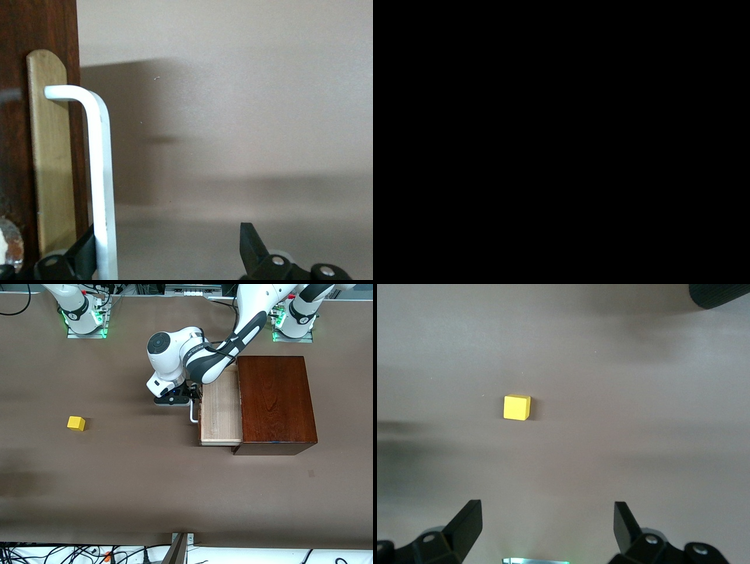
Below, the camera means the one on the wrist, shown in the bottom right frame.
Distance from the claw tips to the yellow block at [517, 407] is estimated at 14.1 inches.
